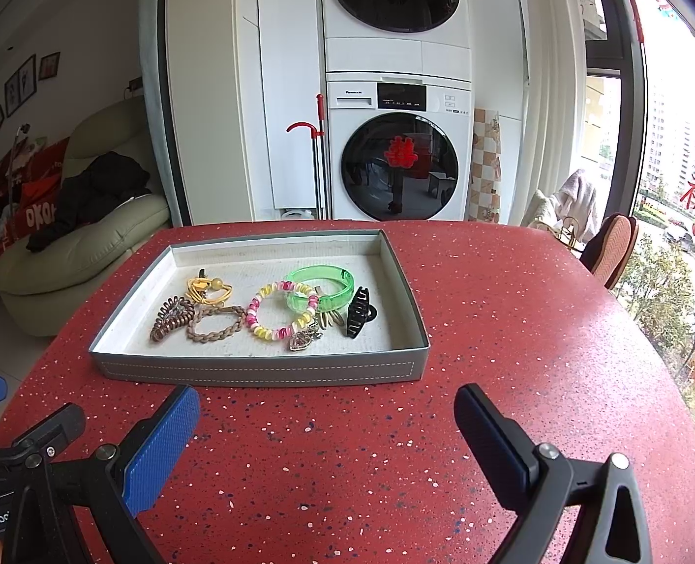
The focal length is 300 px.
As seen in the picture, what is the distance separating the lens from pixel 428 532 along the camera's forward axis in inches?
4.87

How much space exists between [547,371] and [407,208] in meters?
1.13

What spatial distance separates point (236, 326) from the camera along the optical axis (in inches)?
10.27

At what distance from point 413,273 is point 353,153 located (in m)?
0.95

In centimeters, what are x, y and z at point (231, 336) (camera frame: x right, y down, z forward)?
(-10.5, 4.9, 25.9)

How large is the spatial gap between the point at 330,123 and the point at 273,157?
0.29 meters

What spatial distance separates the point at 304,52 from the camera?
948 mm

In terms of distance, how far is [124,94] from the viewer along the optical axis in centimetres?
130.7

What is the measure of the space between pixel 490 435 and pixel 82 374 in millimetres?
343

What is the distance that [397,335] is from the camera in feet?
0.85

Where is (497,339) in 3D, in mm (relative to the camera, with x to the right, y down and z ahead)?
(144, 52, 260)

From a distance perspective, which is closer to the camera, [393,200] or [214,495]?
[214,495]

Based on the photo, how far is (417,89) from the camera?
99.2 cm

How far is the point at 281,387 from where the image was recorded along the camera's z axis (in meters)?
0.22

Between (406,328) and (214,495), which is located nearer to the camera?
(214,495)

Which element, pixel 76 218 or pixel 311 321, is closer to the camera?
pixel 311 321

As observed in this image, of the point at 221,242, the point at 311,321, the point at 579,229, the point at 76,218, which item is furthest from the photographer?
the point at 76,218

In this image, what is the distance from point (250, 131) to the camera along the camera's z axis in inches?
37.39

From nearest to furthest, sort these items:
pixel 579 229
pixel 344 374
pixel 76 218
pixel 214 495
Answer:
pixel 214 495 < pixel 344 374 < pixel 579 229 < pixel 76 218

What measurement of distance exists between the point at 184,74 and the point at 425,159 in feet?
3.20

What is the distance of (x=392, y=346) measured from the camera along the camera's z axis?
25.1 cm

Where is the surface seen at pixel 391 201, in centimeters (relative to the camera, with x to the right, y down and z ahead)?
(19.3, -34.9, 126.6)

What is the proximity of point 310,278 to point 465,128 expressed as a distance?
1.11 meters
